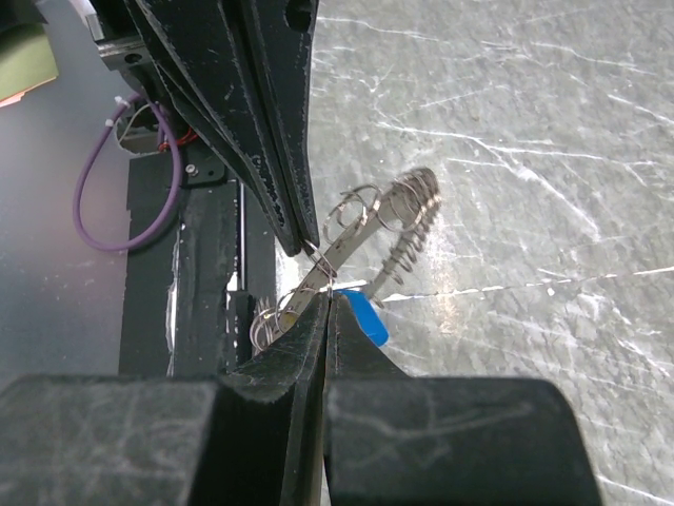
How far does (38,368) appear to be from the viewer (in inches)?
15.90

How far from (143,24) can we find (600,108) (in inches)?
18.07

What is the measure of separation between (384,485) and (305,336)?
0.073m

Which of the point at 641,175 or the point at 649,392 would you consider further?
the point at 641,175

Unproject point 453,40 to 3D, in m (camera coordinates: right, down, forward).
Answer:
(0.127, -0.247, 0.483)

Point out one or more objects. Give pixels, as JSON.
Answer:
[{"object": "keyring", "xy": [405, 216]}, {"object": "blue key", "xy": [363, 316]}]

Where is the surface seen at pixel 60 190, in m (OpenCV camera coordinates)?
(-0.328, -0.070, 0.473)

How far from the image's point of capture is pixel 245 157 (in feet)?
0.411

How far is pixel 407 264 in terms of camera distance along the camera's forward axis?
39.6 cm

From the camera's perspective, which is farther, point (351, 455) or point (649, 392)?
point (649, 392)

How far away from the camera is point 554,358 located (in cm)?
35.5

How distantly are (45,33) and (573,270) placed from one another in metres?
0.719

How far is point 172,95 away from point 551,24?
48.7 centimetres

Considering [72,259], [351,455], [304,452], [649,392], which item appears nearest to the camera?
[351,455]

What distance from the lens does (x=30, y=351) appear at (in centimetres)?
41.1

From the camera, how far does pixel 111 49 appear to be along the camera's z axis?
0.144 meters

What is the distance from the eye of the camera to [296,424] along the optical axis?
54 mm

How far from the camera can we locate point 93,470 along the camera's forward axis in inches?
1.17
